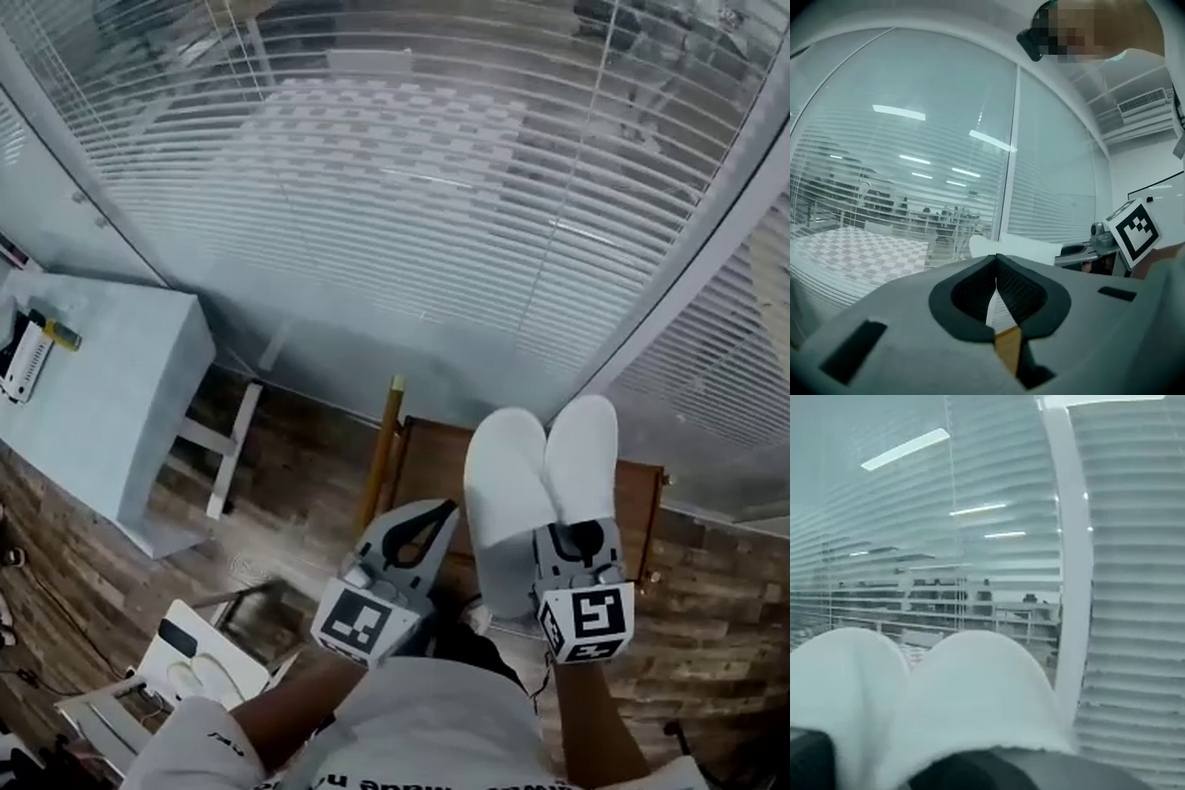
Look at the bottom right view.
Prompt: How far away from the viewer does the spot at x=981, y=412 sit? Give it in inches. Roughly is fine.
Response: 14 in

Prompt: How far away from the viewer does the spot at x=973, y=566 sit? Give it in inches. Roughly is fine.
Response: 14 in

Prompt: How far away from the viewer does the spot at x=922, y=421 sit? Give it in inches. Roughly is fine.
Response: 15 in

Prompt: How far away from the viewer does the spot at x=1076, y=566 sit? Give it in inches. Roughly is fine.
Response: 12 in

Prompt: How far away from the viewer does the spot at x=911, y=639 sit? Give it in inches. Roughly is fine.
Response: 16 in

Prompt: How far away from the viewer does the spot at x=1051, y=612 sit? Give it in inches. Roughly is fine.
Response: 13 in

